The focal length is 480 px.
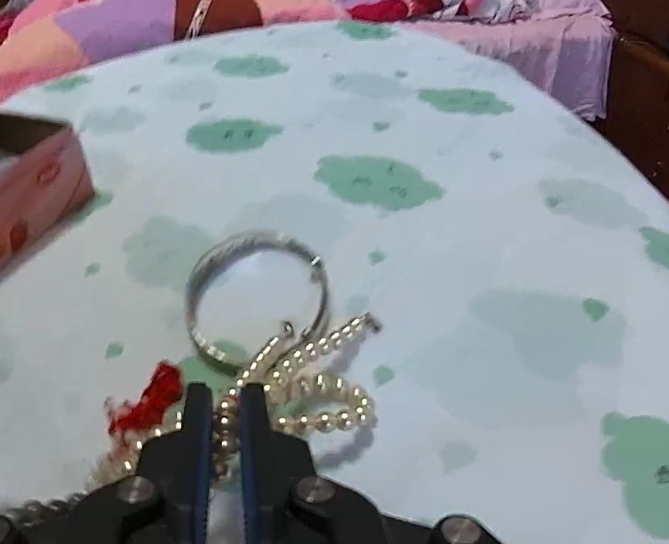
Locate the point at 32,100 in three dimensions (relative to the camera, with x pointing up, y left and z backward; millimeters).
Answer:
(168, 278, -362)

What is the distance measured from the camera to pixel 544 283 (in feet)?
0.62

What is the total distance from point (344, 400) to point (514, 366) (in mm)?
64

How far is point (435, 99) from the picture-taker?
1.044 feet

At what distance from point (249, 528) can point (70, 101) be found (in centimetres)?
40.6

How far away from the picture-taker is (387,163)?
263 mm

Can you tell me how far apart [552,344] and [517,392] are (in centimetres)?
2.7

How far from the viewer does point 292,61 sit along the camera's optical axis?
14.88 inches

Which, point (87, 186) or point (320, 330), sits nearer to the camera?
point (320, 330)

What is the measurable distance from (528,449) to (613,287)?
9.1 centimetres

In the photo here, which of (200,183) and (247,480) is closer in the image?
(247,480)

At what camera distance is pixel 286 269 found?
0.21m

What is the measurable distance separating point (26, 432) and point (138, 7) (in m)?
0.91

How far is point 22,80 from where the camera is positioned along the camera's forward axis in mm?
700

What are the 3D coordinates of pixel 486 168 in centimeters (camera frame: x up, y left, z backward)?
(5.7, -8.8, -25.7)

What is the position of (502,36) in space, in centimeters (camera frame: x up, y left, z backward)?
(55.3, -43.6, -100.1)

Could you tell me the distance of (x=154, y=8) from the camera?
2.570 feet

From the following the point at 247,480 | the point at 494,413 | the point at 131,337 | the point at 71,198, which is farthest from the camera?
the point at 71,198

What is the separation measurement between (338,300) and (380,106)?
176mm

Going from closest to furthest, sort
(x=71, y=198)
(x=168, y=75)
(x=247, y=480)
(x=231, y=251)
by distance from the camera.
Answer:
(x=247, y=480), (x=231, y=251), (x=71, y=198), (x=168, y=75)

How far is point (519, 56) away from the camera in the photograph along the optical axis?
1018mm

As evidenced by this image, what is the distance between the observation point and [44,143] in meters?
0.21

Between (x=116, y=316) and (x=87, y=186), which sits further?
(x=87, y=186)
